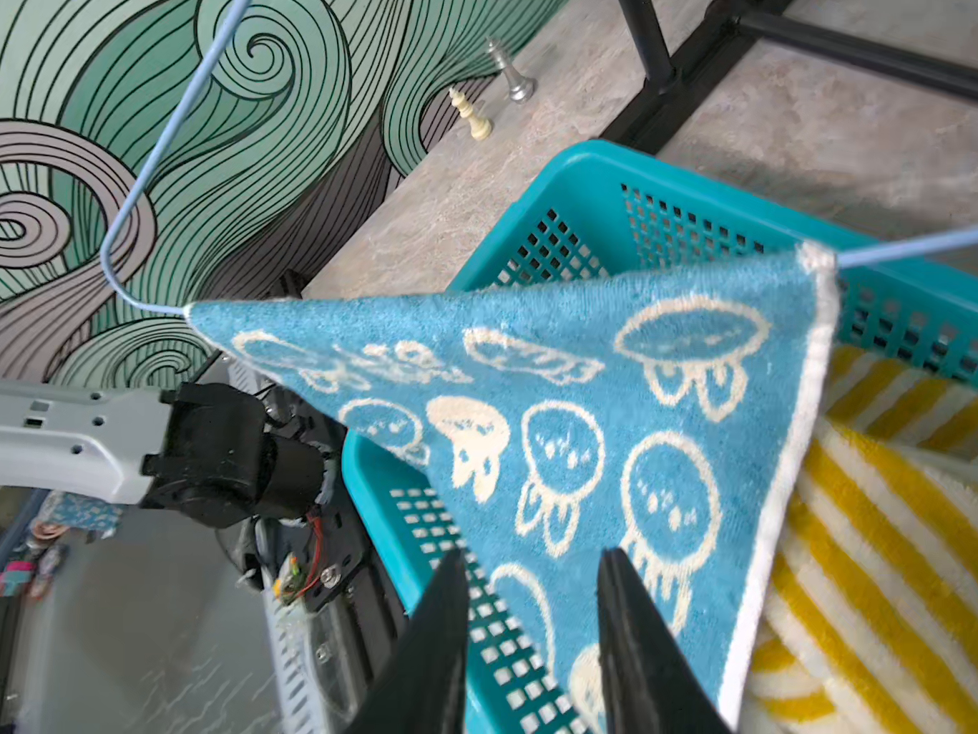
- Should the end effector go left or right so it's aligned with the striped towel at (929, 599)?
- Right, I think.
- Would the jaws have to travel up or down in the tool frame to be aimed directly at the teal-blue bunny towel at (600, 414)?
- Move the gripper down.
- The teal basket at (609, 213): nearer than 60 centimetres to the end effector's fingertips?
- yes
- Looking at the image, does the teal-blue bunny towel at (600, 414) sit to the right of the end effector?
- yes
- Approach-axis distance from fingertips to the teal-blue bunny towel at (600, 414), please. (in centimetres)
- The teal-blue bunny towel at (600, 414): 10.4 centimetres.
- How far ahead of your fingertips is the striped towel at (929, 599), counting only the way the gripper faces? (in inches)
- About 1.2 inches.
